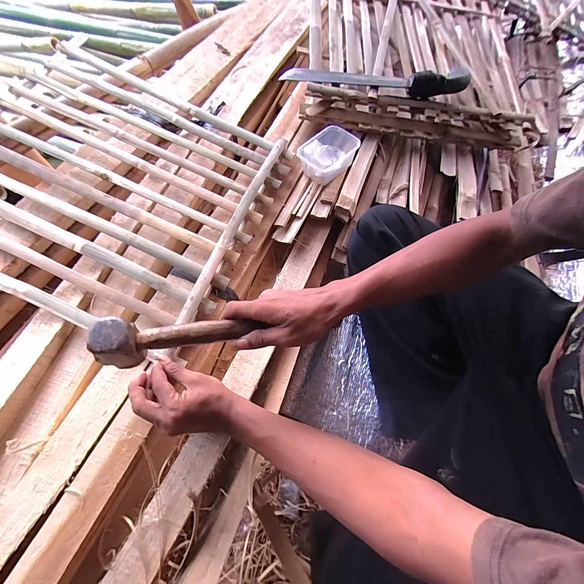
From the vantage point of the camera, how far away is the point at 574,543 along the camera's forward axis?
0.593 feet

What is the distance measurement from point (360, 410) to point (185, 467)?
11.74 inches

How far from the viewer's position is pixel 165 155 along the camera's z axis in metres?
0.472

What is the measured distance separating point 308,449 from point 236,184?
423 mm

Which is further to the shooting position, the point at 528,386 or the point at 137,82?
the point at 137,82

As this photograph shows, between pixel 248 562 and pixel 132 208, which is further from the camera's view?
pixel 248 562

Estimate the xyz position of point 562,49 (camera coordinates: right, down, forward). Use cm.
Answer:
(86.6, -77.7, 87.3)

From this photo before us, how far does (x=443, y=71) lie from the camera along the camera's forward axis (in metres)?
0.607

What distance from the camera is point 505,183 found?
24.42 inches

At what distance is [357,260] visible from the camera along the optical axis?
47.4 cm

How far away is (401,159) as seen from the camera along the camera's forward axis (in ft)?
1.950

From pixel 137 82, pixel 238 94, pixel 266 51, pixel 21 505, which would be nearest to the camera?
pixel 21 505

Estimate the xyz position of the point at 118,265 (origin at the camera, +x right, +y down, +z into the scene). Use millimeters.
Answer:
(-257, -40, 403)

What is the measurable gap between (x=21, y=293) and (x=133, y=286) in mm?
133

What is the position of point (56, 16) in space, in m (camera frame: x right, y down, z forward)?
(-1.497, -1.757, 1.734)

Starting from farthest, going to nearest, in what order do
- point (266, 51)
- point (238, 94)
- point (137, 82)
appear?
point (266, 51) → point (238, 94) → point (137, 82)

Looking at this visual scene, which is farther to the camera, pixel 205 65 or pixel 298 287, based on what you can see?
pixel 205 65

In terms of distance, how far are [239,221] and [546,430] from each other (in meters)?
0.518

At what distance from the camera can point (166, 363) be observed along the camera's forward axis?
356 mm

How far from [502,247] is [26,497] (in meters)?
0.609

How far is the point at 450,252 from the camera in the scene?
314 mm

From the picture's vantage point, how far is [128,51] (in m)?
1.460

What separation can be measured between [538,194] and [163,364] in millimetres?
467
